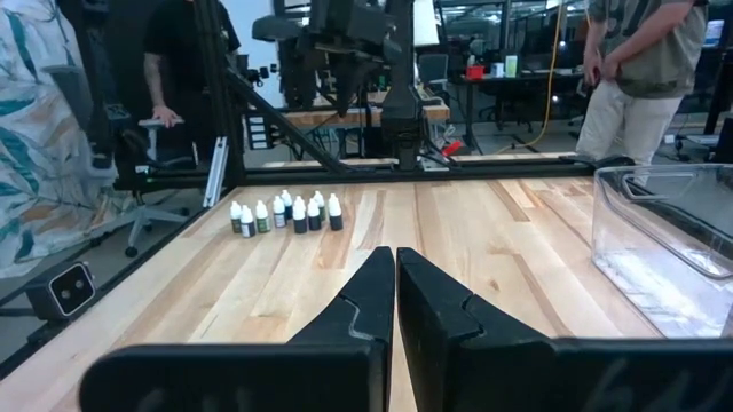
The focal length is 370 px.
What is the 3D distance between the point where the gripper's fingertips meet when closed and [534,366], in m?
0.070

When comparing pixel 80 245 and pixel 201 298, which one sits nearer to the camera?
pixel 201 298

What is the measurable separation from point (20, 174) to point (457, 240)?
295.8 cm

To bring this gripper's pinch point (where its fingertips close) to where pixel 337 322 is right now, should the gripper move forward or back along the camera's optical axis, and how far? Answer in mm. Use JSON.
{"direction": "back", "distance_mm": 45}

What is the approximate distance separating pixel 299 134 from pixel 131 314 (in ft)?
1.527

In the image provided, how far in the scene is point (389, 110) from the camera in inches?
27.63

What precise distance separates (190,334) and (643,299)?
45.0 cm

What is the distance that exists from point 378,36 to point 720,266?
46.3cm

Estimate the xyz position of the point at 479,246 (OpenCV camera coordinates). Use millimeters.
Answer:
(151, 53, 491)

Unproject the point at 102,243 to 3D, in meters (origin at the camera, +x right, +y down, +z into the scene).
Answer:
(-1.858, 0.260, 2.620)

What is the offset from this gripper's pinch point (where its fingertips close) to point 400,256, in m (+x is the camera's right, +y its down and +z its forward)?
(-0.001, -0.005, -0.008)

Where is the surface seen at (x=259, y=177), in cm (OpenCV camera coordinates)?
(-22.4, -6.1, 79.7)

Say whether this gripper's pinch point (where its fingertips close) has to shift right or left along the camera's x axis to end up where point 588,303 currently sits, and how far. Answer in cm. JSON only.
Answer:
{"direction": "right", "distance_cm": 21.3}

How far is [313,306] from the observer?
15.43 inches

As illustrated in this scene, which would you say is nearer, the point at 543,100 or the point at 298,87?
the point at 298,87

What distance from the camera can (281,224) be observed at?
584mm

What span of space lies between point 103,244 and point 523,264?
2960 mm

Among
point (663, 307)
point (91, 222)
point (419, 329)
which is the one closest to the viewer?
point (419, 329)

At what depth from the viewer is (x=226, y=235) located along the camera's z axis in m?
0.572

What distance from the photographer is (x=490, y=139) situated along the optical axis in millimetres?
4477

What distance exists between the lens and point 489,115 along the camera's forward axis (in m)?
4.467

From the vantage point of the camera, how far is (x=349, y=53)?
0.450 meters

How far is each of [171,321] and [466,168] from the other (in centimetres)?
59.3

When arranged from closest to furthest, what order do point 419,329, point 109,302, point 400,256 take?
point 419,329 < point 400,256 < point 109,302

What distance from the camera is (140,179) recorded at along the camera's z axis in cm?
81.7

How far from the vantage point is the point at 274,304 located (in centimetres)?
39.8

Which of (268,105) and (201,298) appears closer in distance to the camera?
(201,298)
